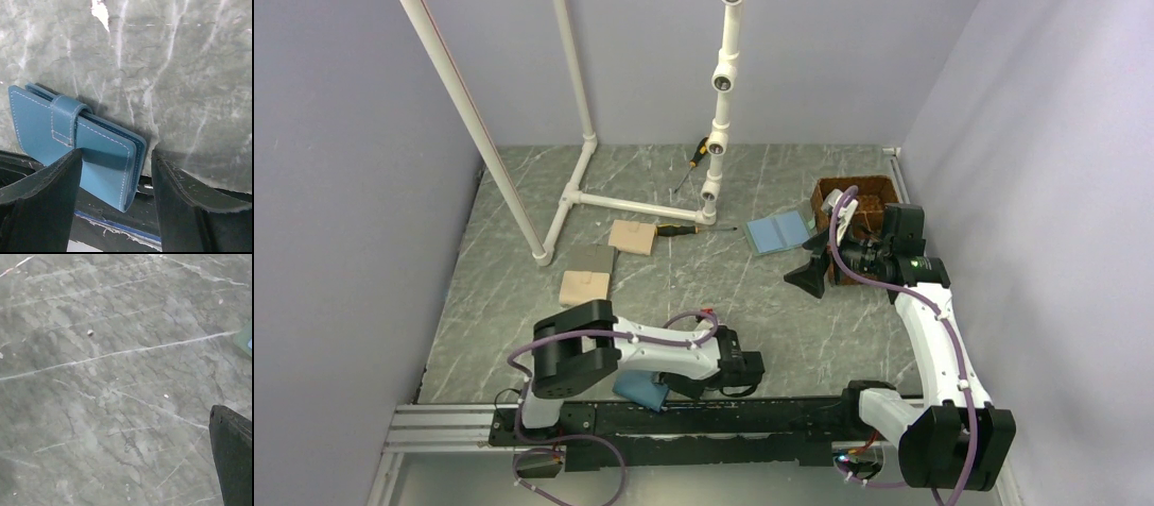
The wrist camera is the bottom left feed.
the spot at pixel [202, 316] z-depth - 37.1 cm
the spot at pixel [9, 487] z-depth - 34.6 cm
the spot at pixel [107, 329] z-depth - 37.9 cm
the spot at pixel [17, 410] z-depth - 36.5 cm
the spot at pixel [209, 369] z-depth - 35.6 cm
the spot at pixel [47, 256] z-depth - 41.0 cm
